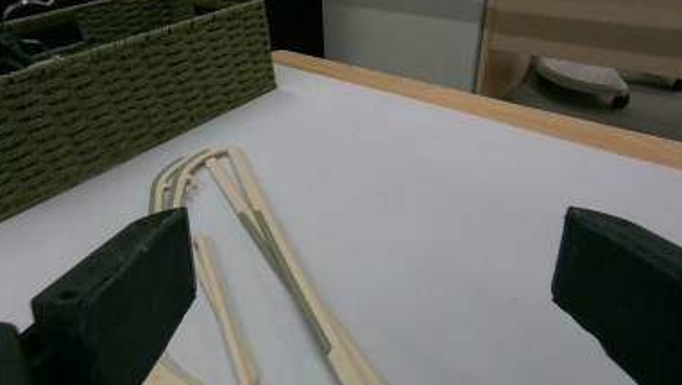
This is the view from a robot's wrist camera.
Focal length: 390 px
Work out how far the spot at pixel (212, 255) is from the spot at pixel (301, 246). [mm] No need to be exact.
73
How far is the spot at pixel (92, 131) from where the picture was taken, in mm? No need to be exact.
398
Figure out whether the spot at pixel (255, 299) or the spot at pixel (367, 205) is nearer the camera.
spot at pixel (255, 299)
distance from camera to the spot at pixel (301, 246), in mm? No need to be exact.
313
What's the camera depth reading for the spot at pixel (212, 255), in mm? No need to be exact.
313
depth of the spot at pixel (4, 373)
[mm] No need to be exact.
49
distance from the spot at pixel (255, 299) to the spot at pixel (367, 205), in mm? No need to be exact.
129
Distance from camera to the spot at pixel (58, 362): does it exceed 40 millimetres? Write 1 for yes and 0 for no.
1
